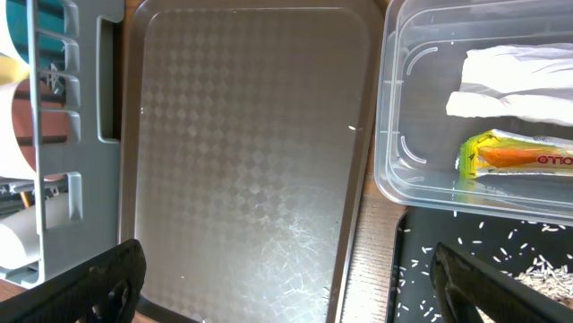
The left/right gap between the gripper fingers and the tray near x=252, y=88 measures 36 millimetres left.
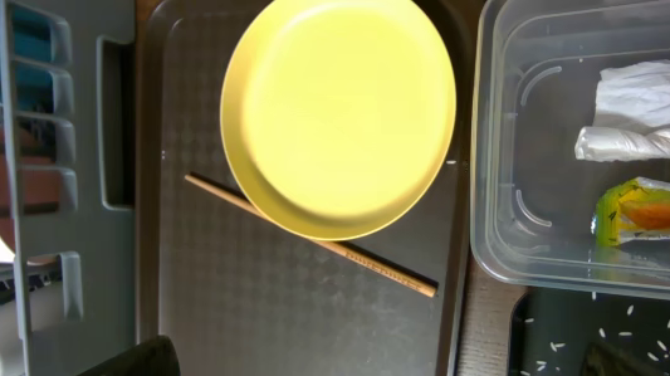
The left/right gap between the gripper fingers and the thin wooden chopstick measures 31 millimetres left.
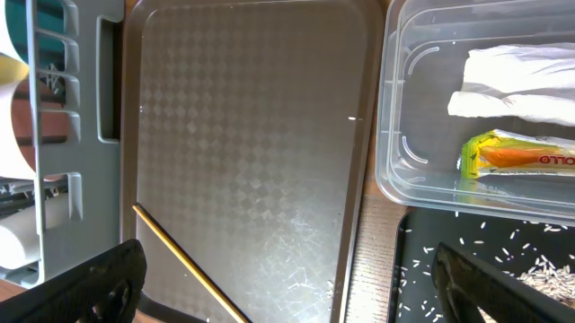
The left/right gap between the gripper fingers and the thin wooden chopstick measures 78 millimetres left.
